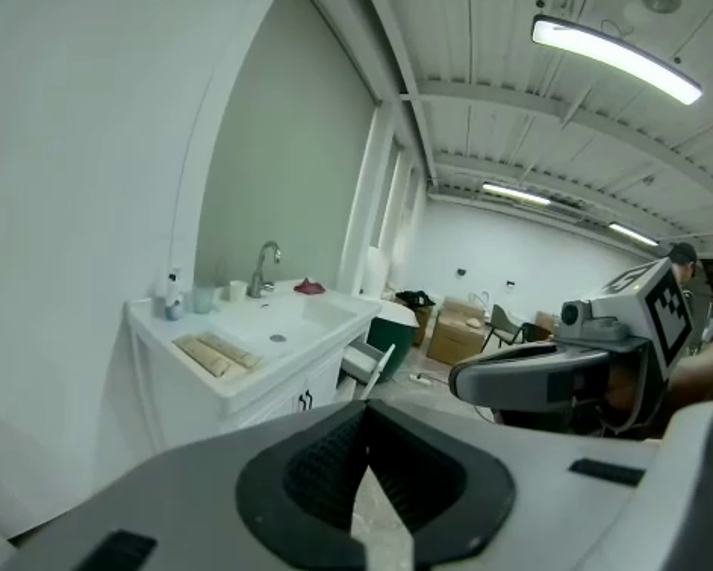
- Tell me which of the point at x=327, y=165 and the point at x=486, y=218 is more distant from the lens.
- The point at x=486, y=218.
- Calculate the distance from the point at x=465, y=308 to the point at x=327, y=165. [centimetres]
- 238 cm.
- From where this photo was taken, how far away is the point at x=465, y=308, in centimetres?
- 282 cm.
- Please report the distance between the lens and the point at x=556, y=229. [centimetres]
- 384 cm.
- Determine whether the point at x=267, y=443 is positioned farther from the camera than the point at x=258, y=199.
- No.
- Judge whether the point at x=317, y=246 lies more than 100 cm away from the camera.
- Yes.
